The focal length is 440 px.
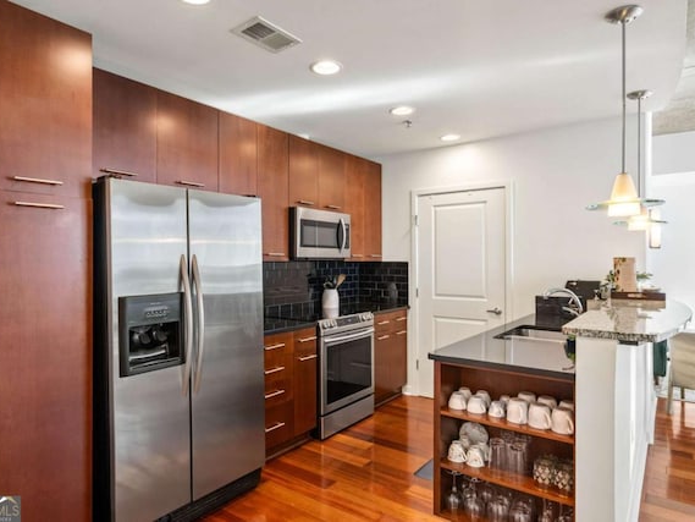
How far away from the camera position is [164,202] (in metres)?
2.13

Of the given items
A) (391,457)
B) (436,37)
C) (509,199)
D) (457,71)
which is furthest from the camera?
(509,199)

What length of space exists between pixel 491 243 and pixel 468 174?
0.68 m

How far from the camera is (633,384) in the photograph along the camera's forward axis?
2.26 metres

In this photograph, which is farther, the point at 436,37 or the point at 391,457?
the point at 391,457

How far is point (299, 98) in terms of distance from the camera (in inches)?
115

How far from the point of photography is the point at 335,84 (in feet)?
8.85

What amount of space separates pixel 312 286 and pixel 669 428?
3.14 meters

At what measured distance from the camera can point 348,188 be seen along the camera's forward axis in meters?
4.14

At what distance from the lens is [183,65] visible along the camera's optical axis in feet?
7.81

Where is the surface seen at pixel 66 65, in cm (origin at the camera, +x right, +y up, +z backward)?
(-122, 85, -187)

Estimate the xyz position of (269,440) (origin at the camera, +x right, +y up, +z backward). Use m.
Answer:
(-0.51, -1.18, -2.87)

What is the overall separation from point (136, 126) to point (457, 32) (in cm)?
171

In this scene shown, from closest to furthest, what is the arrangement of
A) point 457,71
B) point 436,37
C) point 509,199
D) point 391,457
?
point 436,37 → point 457,71 → point 391,457 → point 509,199

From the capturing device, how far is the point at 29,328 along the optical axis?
1720mm

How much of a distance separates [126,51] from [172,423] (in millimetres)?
1893

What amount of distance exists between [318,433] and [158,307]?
1764 mm

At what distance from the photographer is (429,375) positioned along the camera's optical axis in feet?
14.3

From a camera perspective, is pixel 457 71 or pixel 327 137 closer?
pixel 457 71

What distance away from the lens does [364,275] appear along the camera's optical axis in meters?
4.80

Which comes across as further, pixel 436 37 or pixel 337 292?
pixel 337 292

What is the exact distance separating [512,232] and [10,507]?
3703mm

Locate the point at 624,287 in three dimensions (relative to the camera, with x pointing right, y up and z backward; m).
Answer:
(1.78, -0.17, -2.89)
